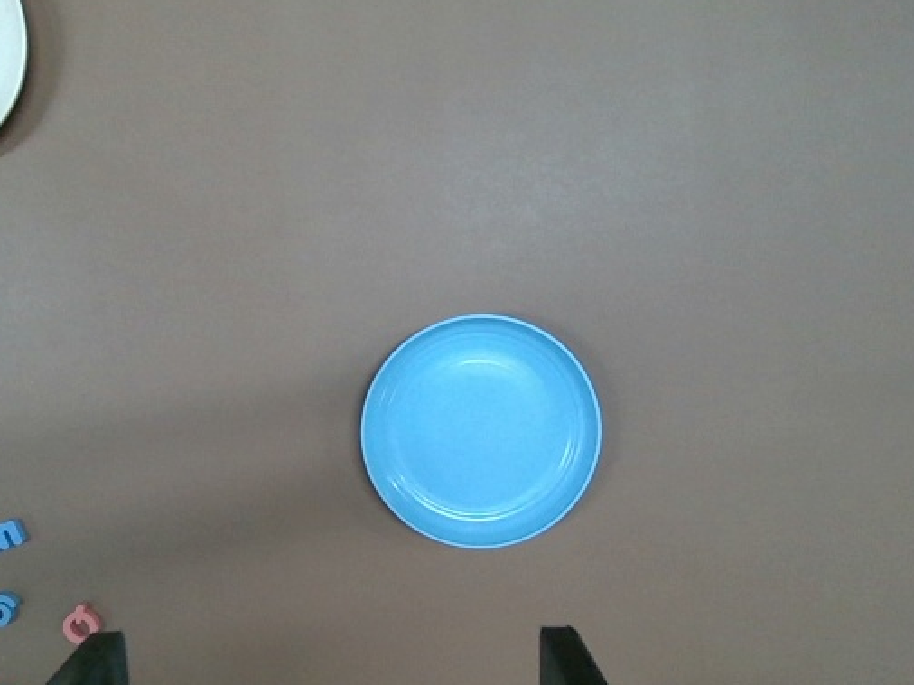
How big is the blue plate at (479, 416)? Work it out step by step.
Actual size ≈ 19.7 cm
Edges: (362, 431), (600, 431)
Size in the image = 600 - 362 = 238 px
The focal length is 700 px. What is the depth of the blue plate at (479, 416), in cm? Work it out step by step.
Depth = focal length * actual size / size in the image = 700 * 19.7 / 238 = 57.9 cm
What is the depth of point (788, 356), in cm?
57.8
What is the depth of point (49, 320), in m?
0.606
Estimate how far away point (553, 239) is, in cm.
57.4
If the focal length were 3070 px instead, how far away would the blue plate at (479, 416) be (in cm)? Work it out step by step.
Depth = focal length * actual size / size in the image = 3070 * 19.7 / 238 = 254.1 cm
